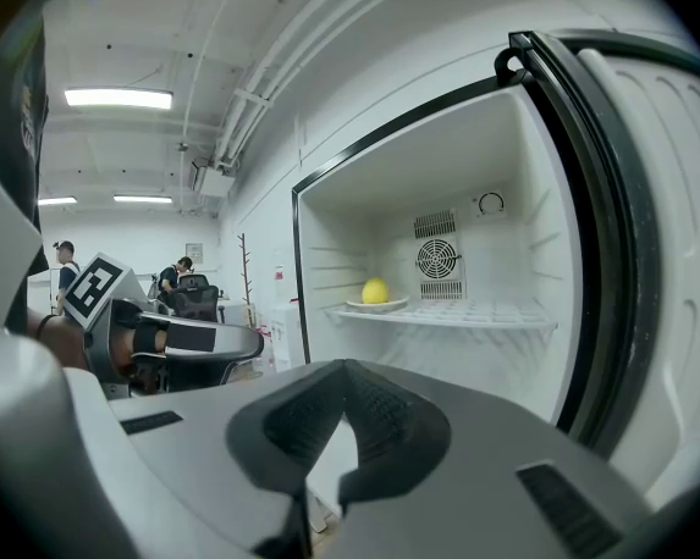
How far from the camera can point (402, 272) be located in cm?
42.5

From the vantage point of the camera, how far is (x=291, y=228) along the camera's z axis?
156.3 cm

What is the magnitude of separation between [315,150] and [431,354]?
1618 millimetres

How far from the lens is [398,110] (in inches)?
31.40

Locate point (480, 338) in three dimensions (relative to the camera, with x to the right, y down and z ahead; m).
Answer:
(0.257, 0.119, 0.315)

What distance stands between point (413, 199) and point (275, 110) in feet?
9.057

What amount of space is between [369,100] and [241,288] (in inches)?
117.01

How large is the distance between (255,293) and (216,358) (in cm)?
243.0

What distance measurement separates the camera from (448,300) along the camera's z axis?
343 millimetres

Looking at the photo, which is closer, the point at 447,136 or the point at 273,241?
the point at 447,136

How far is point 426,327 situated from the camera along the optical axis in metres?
0.393

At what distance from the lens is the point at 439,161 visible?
22.5 centimetres

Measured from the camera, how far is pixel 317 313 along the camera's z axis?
35.5 cm

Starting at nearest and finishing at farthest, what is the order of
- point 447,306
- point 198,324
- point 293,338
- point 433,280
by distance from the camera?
point 198,324
point 447,306
point 433,280
point 293,338

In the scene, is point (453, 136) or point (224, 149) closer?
point (453, 136)

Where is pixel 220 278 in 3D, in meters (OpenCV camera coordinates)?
(-3.022, 0.015, 3.778)

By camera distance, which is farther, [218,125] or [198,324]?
[218,125]

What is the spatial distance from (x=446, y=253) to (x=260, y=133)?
307.8cm

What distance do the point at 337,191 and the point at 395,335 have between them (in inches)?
14.05

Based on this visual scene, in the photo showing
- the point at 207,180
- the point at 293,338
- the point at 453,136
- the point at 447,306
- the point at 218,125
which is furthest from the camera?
the point at 207,180

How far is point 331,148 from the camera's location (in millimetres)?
1182

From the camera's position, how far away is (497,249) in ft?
0.930

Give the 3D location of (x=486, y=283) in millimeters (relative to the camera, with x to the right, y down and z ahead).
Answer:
(257, 11, 303)
